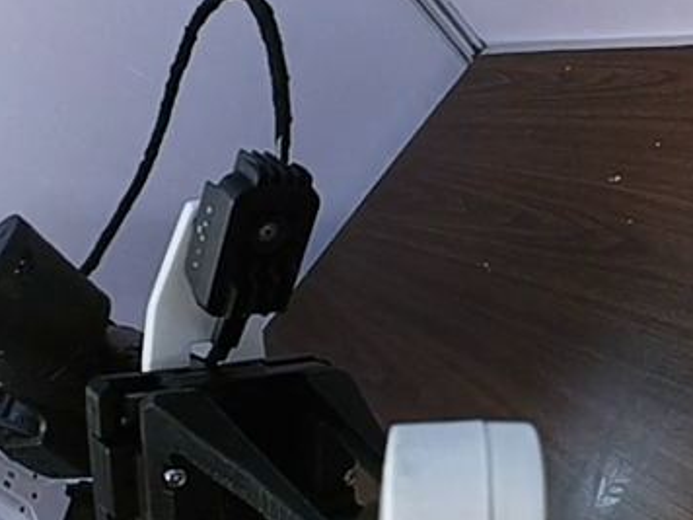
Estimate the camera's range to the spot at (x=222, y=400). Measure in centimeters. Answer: 22.0
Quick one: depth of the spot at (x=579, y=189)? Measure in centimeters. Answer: 56.4
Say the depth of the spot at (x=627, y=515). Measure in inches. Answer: 14.2
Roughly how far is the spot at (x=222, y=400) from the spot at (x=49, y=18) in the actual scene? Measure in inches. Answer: 25.1
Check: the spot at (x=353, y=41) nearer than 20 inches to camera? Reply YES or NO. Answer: NO
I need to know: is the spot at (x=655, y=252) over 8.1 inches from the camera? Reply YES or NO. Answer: YES
